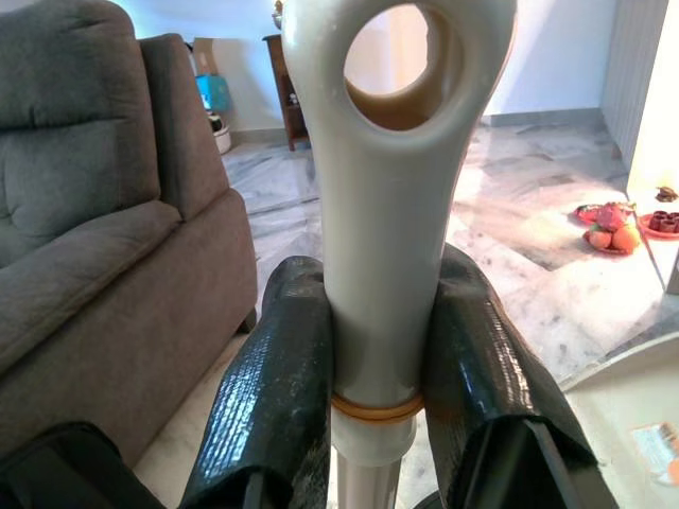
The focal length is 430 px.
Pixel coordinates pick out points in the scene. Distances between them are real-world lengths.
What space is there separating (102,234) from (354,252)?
0.846 m

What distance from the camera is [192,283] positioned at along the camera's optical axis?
0.931 metres

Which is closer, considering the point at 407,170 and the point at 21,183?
the point at 407,170

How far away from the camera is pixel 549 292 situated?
122.3 centimetres

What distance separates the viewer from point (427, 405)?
0.274ft

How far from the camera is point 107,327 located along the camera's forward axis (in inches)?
30.43

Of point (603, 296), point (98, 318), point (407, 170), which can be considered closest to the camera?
point (407, 170)

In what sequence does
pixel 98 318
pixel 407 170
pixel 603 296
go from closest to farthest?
1. pixel 407 170
2. pixel 98 318
3. pixel 603 296

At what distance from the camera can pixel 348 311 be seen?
76mm

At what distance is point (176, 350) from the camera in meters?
0.907

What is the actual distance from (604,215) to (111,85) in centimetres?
136.9

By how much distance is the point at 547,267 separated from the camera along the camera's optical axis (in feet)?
4.318

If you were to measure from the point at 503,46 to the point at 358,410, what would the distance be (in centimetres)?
7.1

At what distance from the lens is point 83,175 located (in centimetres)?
82.1

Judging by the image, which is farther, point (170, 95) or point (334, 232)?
point (170, 95)

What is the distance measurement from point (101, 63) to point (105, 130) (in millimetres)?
121

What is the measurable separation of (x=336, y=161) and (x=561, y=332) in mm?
1187

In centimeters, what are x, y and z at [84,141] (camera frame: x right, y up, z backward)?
(-48.9, 20.8, -81.5)

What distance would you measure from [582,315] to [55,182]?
4.124ft

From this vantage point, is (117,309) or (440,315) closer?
(440,315)

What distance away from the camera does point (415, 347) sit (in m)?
0.081

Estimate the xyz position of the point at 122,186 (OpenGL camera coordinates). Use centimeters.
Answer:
(-42.8, 12.7, -83.7)

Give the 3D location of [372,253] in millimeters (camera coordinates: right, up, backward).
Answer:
(5, 0, -68)
